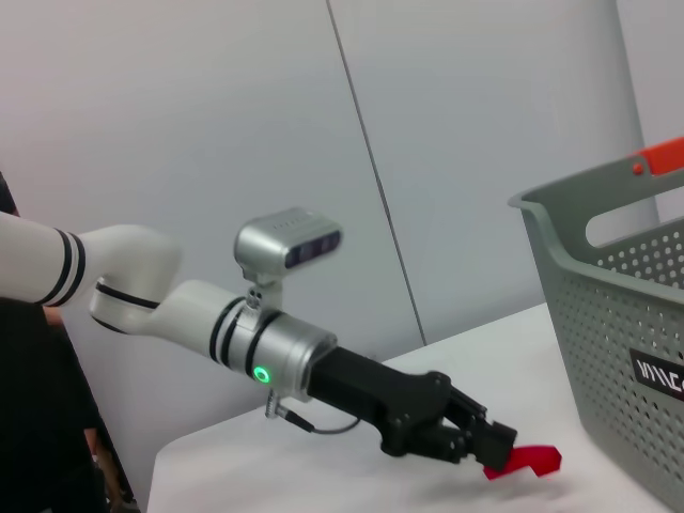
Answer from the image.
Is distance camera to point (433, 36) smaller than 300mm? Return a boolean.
false
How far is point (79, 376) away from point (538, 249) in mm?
about 563mm
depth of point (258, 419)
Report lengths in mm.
about 734mm
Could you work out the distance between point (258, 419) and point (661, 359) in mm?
about 486mm
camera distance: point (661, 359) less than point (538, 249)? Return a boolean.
true
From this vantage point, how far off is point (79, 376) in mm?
about 765mm
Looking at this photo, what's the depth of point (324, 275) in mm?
about 805mm
